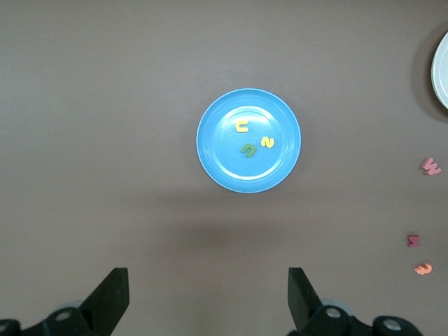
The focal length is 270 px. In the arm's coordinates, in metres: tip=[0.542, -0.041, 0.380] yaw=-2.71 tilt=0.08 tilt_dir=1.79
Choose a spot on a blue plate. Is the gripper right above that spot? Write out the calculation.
Blue plate: at (248, 138)
Where the gripper would land: (224, 171)
Offset right in the image ≈ 0.048 m
Offset up in the image ≈ 0.064 m
Image right, in the arm's axes = (cos(yaw), sin(yaw)) = (cos(-2.71), sin(-2.71)) = (-0.908, -0.418)
Image up, in the arm's axes = (-sin(yaw), cos(yaw)) = (0.418, -0.908)
Move = offset right × image right + offset up × image up = 0.048 × (-0.908, -0.418) + 0.064 × (0.418, -0.908) = (-0.017, -0.078) m
New position = tip + move = (0.542, -0.041) + (-0.017, -0.078) = (0.525, -0.119) m
Distance to move = √((-0.017)² + (-0.078)²) = 0.080 m
Lined up (within 0.02 m)? 0.080 ≥ 0.02, so no
